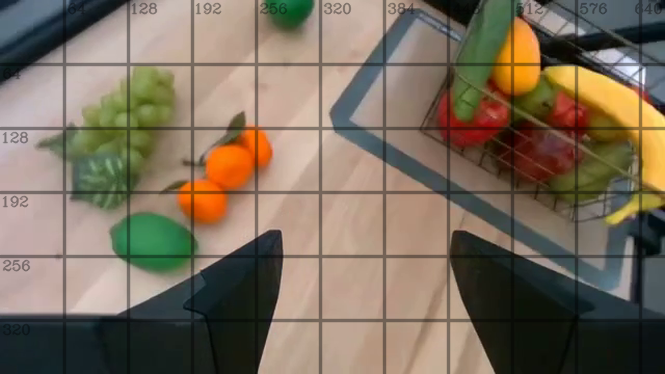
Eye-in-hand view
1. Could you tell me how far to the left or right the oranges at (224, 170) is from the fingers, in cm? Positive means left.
+11.1
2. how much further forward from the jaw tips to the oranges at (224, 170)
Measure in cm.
19.7
